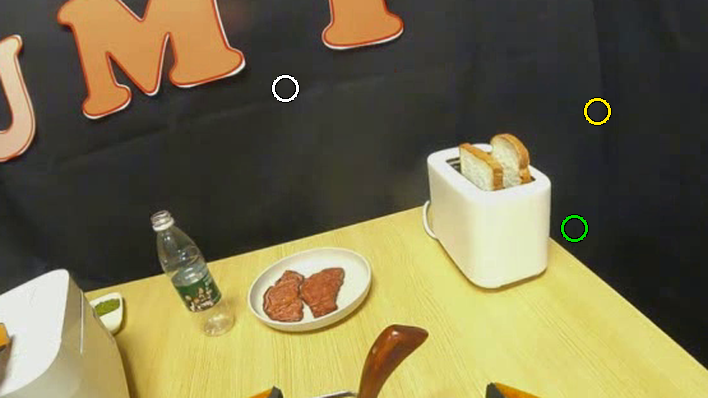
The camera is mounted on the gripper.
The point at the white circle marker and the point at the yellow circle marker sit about 755 mm from each other.
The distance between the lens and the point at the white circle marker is 775 mm.
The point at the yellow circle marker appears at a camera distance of 883 mm.
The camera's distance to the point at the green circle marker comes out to 986 mm.
